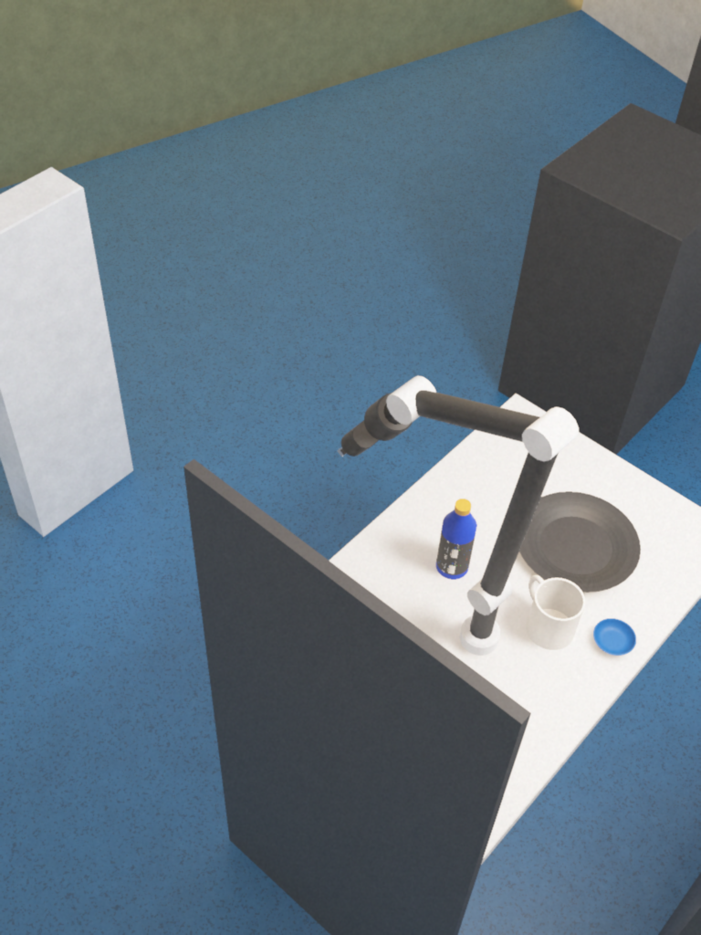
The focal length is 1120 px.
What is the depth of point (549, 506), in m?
2.254
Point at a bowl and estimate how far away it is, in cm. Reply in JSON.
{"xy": [614, 636], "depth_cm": 207.3}
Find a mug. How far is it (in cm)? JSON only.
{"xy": [557, 605], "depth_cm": 209.5}
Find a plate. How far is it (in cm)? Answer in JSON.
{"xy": [581, 541], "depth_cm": 221.1}
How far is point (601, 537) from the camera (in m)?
2.220
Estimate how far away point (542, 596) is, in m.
2.068
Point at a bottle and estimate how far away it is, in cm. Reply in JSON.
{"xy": [456, 541], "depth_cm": 205.5}
